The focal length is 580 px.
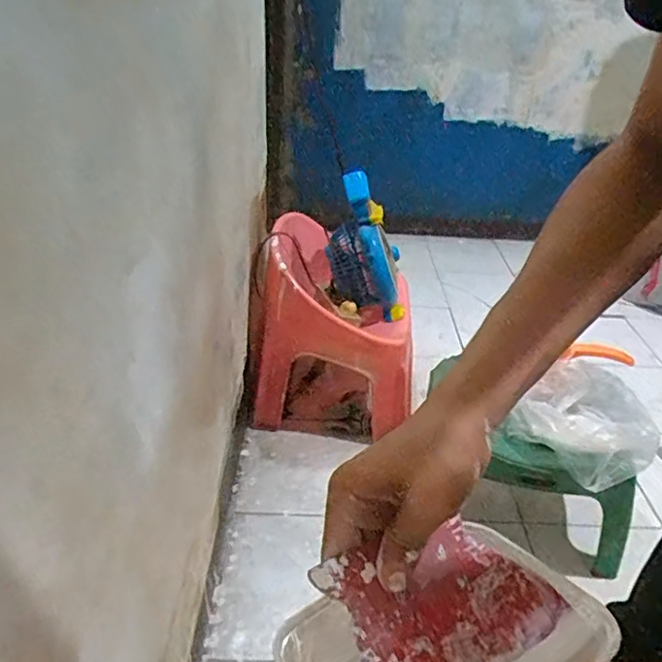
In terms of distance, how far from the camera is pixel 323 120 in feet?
6.554

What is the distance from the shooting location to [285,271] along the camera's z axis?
3.886ft

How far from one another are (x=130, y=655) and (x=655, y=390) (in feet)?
5.294

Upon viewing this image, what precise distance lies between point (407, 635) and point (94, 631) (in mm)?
278

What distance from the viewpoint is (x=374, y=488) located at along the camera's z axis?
323 mm

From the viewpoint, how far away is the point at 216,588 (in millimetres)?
1002

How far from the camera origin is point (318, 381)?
1.486 metres

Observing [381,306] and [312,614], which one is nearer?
[312,614]

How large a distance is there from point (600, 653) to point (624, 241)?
24.9 cm

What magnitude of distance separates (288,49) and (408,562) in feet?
5.967

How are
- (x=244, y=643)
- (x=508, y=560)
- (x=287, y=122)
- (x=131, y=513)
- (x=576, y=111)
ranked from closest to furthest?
1. (x=508, y=560)
2. (x=131, y=513)
3. (x=244, y=643)
4. (x=287, y=122)
5. (x=576, y=111)

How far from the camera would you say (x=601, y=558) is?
3.393ft

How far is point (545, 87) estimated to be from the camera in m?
2.023

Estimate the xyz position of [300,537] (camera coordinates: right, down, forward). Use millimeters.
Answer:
(-58, 394, 1100)

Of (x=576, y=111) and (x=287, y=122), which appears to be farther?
(x=576, y=111)

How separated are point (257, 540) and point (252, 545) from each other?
0.014 metres

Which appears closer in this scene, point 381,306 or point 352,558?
point 352,558

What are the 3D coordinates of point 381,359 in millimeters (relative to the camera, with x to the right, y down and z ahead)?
(113, 63, 1275)

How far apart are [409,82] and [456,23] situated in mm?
233

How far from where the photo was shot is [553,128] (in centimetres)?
210.0

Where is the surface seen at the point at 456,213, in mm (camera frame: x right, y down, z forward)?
(484, -454, 2218)

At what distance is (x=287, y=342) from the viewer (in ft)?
3.967

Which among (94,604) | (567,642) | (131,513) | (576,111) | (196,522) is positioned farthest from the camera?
(576,111)
